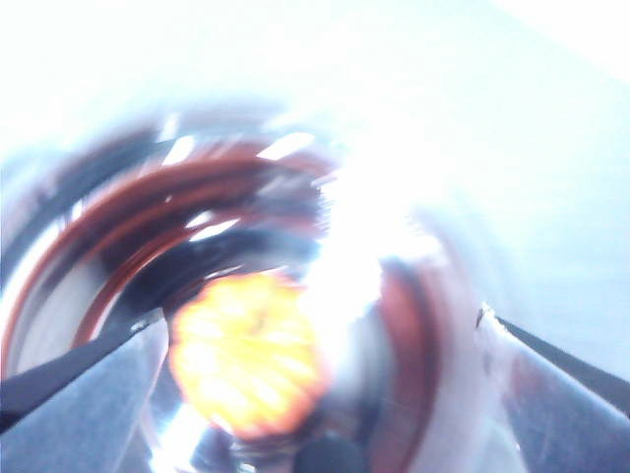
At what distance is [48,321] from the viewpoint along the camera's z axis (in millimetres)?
225

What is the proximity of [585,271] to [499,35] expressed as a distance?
25.5cm

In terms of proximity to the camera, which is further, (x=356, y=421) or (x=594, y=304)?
(x=594, y=304)

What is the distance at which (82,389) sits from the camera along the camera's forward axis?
8.8cm

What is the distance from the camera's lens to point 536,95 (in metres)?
0.433

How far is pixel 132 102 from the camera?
38.3 centimetres

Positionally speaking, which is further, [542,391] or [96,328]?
[96,328]

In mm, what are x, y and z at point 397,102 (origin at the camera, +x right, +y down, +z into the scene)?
(69, -123, 414)

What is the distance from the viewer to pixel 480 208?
377 mm

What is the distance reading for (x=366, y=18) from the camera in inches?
17.74

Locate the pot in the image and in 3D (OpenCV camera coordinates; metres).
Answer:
(119, 247), at (-0.117, 0.007, 0.256)

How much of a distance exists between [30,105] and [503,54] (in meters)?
0.440

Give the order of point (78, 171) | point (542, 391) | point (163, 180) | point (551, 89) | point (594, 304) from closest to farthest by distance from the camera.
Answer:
point (542, 391)
point (78, 171)
point (163, 180)
point (594, 304)
point (551, 89)

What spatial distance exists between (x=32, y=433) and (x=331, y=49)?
0.419m

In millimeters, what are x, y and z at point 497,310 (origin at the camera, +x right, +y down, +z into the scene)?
(134, 58, 342)

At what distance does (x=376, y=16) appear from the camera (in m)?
0.453

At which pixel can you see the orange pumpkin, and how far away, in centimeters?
(247, 356), 21.0 centimeters

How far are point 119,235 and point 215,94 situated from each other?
0.635 feet

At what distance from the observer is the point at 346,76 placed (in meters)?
0.421
